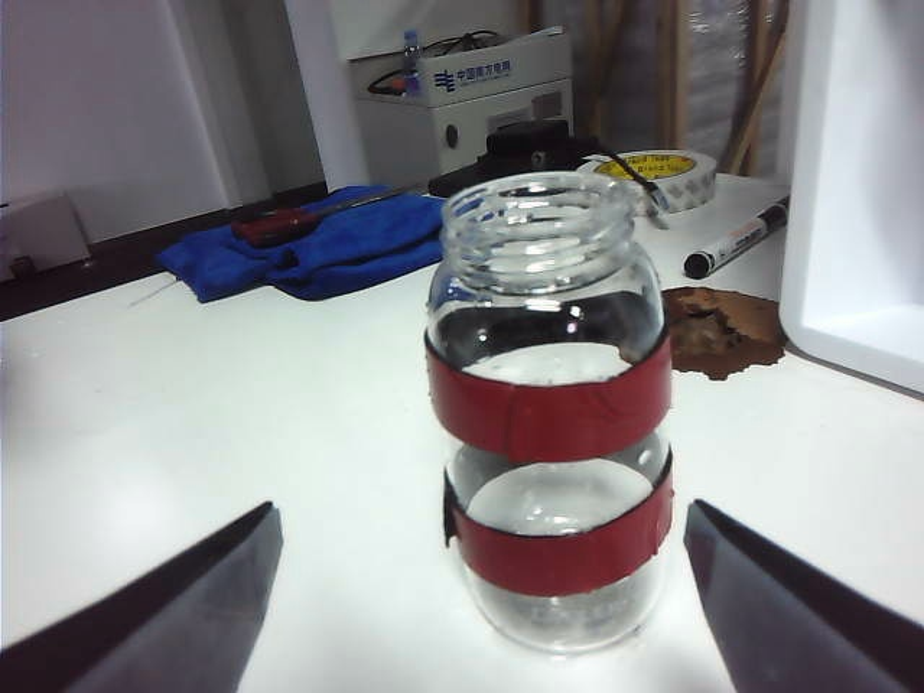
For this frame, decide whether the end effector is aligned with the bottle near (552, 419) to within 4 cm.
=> Yes.
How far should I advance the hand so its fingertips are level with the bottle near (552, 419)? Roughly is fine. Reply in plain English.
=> The approach depth from the fingertips to the bottle near (552, 419) is about 5 cm.
